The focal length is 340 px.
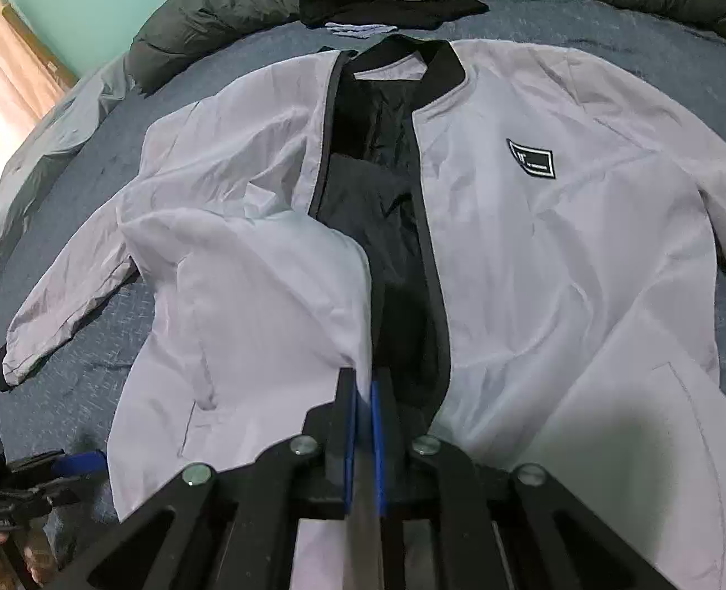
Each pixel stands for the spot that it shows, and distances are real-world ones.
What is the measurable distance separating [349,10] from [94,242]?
595 mm

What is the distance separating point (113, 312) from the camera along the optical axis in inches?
12.39

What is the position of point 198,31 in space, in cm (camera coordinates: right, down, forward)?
(-41.5, -66.2, 59.7)

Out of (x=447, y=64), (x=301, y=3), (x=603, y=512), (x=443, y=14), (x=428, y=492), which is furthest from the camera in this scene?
(x=301, y=3)

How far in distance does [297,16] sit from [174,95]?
340mm

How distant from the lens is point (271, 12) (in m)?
0.58

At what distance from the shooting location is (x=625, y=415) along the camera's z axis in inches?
4.66

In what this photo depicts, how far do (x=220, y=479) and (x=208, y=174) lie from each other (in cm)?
26.6

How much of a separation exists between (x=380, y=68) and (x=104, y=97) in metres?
1.08

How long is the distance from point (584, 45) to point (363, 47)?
1.110ft

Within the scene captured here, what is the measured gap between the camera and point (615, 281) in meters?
0.15

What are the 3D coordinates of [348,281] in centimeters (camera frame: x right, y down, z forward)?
(-0.5, -0.5, 13.0)

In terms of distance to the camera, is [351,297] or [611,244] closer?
[351,297]

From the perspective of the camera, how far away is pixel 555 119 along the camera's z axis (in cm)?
22.9

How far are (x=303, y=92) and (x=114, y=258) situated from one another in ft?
0.87

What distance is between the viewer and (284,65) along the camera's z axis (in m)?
0.27

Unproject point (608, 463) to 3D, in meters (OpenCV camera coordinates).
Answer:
(0.112, 0.077, 0.112)

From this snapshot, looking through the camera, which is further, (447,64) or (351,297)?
(447,64)

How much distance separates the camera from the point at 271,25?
2.019ft

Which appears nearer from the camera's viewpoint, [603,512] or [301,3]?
[603,512]

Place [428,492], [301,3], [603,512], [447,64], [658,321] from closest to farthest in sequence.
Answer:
1. [428,492]
2. [603,512]
3. [658,321]
4. [447,64]
5. [301,3]

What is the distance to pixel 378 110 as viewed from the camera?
0.28 metres

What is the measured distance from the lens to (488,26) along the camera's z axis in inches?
15.27
